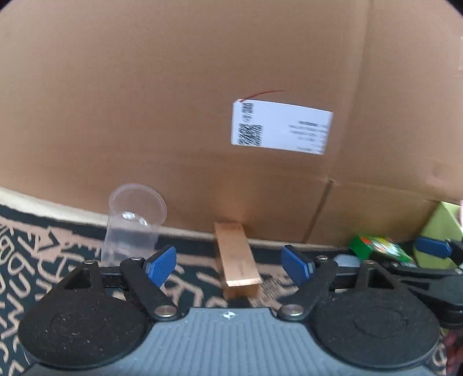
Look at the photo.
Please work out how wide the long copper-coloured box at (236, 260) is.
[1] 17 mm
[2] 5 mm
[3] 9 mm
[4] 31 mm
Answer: [4] 31 mm
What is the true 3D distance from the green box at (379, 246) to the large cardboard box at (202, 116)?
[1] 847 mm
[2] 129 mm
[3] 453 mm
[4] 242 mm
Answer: [4] 242 mm
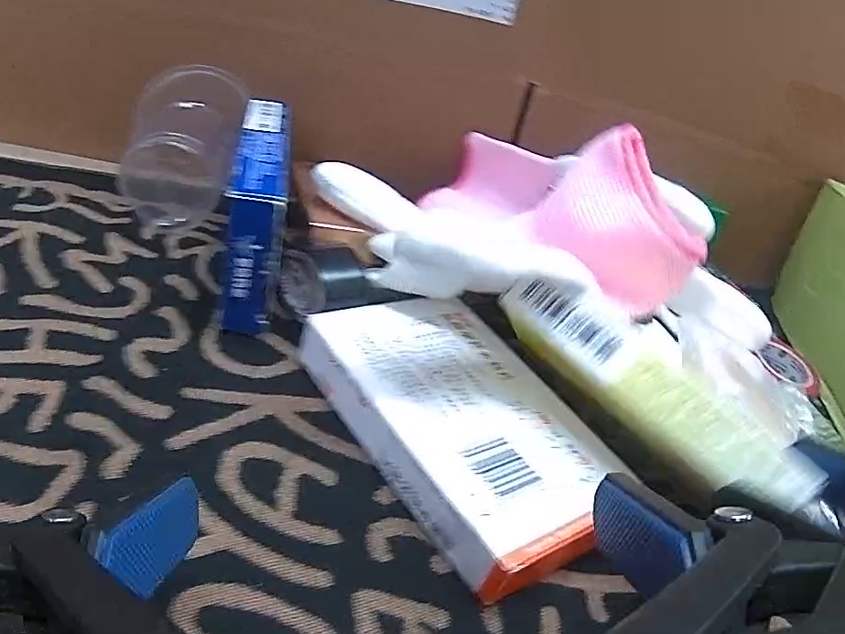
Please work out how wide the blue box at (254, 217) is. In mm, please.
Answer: 20 mm
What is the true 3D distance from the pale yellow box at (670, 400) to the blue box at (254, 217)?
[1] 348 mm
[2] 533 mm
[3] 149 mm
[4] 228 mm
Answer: [3] 149 mm
